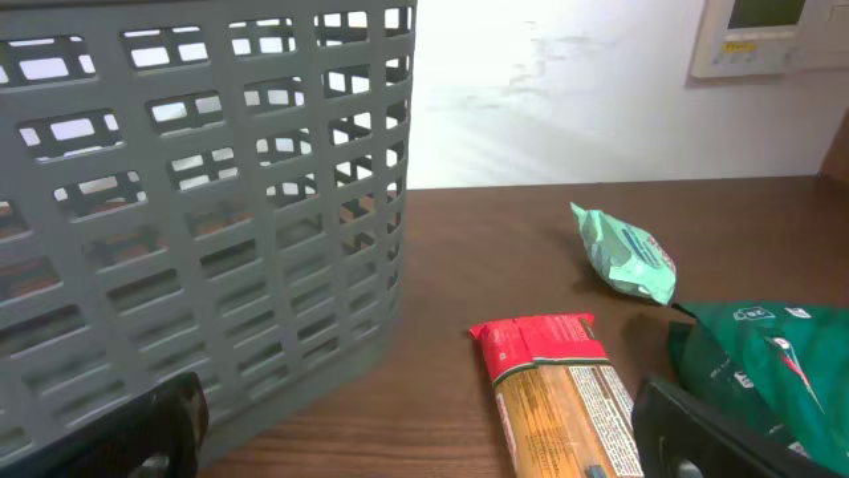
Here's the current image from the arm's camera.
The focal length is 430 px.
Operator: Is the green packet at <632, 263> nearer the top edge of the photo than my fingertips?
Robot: Yes.
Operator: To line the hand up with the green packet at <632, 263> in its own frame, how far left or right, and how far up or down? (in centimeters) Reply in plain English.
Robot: Move the gripper 17.7 centimeters right and 9.9 centimeters down.
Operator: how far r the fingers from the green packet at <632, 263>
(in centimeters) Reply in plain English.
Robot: Close to 32.2 centimeters.
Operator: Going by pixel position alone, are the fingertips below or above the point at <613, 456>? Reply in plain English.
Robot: In the shot, the fingertips are above the point at <613, 456>.
